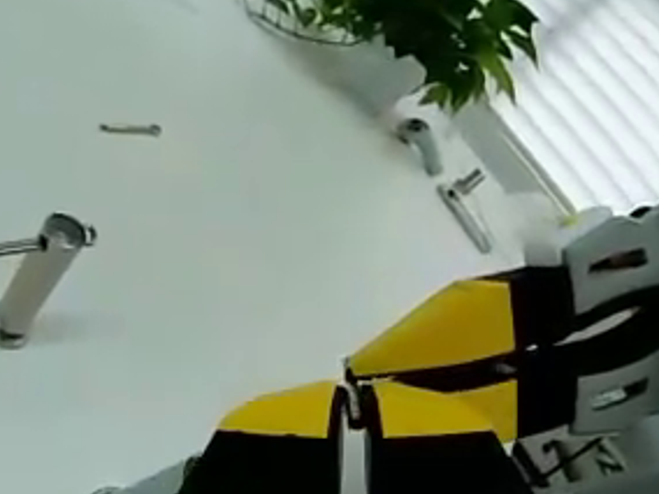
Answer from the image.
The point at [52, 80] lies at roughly 25 centimeters from the camera.
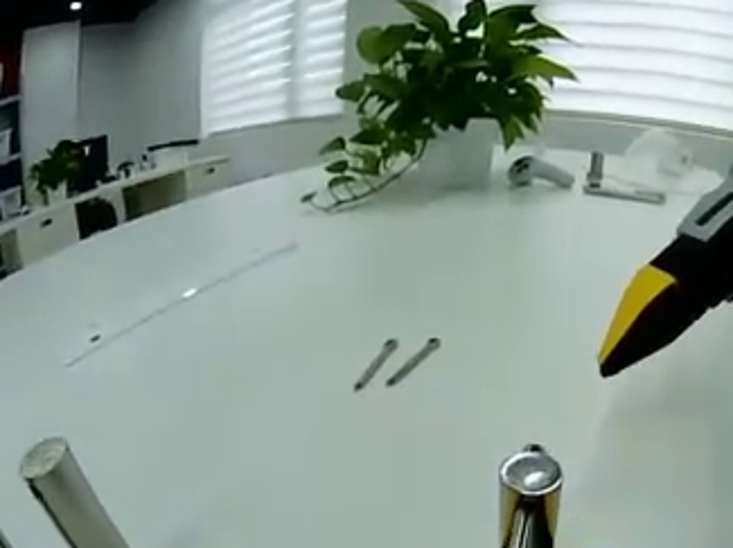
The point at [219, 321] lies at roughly 36 centimeters from the camera.
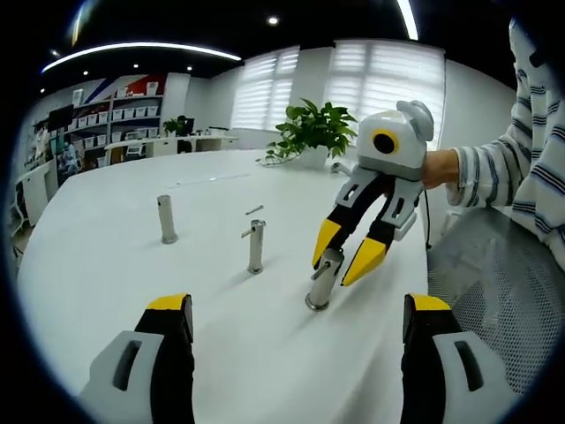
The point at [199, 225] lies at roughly 28 centimeters from the camera.
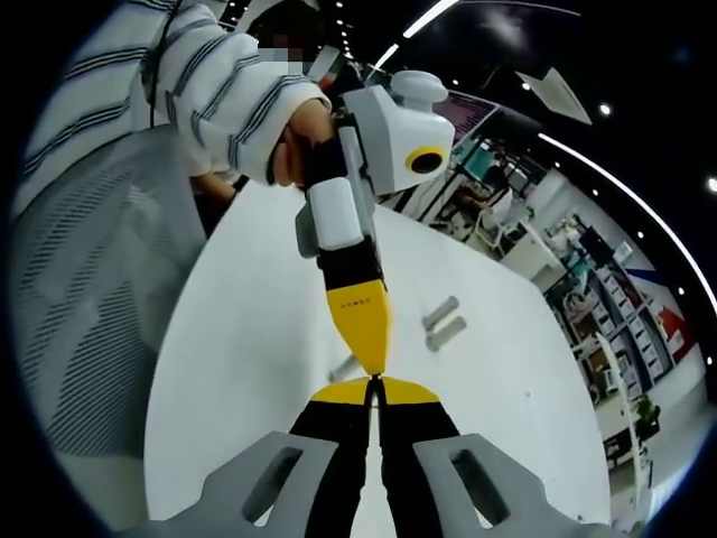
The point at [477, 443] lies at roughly 5 centimeters from the camera.
